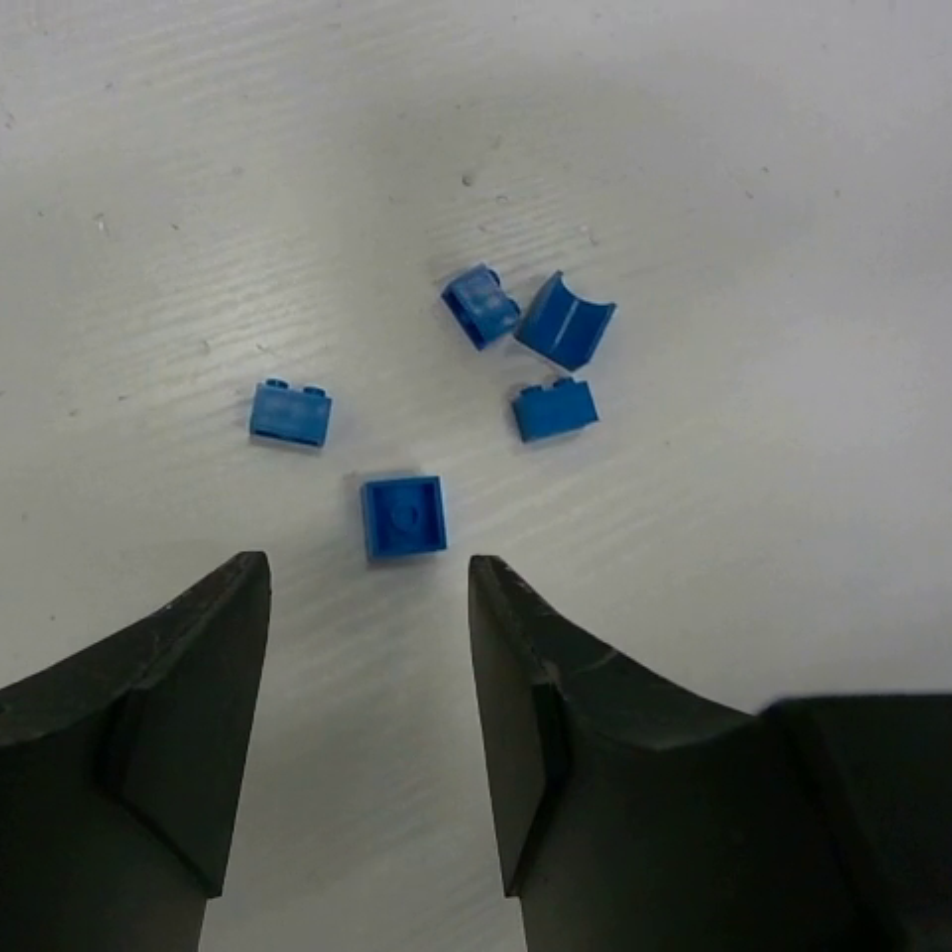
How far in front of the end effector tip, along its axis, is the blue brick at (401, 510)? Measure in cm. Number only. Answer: 1.9
